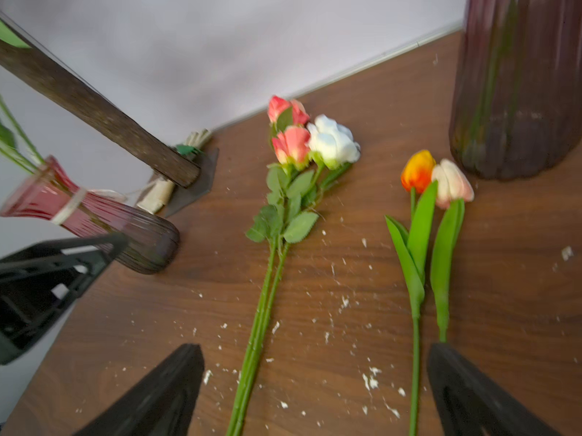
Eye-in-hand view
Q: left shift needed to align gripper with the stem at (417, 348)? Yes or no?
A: no
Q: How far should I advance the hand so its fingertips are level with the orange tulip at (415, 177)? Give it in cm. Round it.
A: 20 centimeters
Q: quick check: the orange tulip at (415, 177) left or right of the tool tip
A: right
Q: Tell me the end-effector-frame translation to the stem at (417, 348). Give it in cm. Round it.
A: right by 9 centimeters, down by 10 centimeters, forward by 8 centimeters
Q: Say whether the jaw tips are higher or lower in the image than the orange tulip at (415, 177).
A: lower
